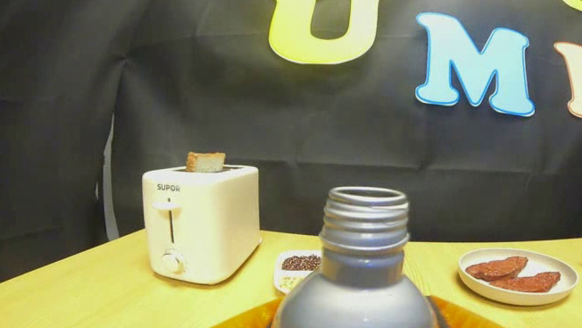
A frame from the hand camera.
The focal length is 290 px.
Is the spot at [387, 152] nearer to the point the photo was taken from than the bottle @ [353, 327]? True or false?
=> False.
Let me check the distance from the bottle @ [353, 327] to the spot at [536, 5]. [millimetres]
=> ~1079 millimetres.
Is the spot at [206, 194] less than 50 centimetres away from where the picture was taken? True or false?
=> True.
